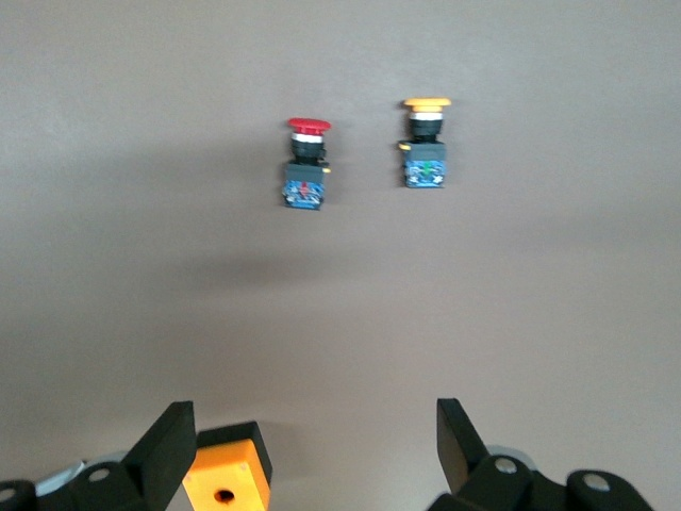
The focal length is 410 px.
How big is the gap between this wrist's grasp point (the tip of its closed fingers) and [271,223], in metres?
0.26

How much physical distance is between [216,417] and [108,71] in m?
0.37

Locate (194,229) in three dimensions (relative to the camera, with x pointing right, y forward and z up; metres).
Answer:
(-0.145, 0.399, 0.027)

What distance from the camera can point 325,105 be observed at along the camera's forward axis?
14.50 inches

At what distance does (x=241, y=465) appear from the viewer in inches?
16.29

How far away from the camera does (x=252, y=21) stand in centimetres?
34.5

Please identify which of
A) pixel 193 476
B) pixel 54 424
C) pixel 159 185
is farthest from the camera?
pixel 54 424

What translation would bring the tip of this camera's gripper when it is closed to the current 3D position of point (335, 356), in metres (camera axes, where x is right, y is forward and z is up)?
(0.003, 0.284, -0.048)

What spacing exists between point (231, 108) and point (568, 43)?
0.30 meters

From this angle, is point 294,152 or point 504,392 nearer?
point 294,152

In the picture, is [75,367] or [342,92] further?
[75,367]

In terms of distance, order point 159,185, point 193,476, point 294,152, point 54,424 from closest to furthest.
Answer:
point 294,152, point 159,185, point 193,476, point 54,424

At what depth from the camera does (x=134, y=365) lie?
44.3 cm

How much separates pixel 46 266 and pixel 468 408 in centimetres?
47.6

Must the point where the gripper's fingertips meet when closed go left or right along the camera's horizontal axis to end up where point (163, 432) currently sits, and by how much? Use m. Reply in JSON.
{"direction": "left", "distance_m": 0.044}

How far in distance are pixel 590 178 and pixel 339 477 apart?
43.6 centimetres

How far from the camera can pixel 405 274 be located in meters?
0.42

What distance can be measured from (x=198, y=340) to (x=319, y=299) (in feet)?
0.45

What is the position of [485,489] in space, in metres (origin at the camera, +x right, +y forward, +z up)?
(0.033, 0.095, -0.054)

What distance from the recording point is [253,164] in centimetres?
38.2

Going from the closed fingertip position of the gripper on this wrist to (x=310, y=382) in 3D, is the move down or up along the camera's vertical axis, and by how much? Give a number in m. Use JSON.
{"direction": "down", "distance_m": 0.080}

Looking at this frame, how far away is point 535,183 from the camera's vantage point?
397 mm

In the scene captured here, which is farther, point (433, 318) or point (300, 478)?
point (300, 478)

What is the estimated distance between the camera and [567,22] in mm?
353

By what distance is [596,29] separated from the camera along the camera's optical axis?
0.36 metres

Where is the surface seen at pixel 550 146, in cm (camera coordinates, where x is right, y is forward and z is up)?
(19.6, 38.6, 10.5)
